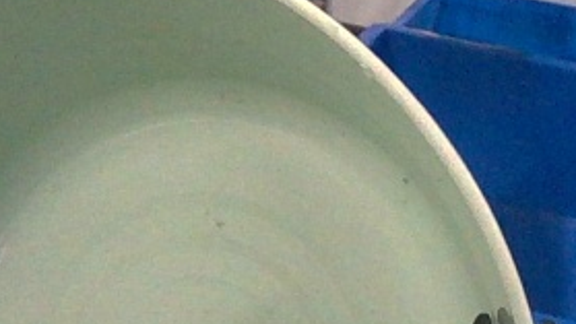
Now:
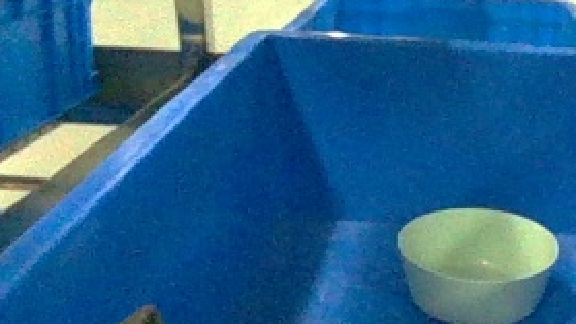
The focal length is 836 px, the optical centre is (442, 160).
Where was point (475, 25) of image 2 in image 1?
[558, 30]
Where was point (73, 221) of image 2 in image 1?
hidden
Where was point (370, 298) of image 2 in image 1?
hidden
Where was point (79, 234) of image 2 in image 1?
hidden
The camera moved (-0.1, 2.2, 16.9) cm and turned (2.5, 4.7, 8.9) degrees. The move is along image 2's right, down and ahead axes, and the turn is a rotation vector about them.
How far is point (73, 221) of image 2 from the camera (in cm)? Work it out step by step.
In image 1: hidden, so can't triangulate
Estimated depth ≈ 33.5 cm
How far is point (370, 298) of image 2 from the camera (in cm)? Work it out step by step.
In image 1: hidden, so can't triangulate
Estimated depth ≈ 61.7 cm
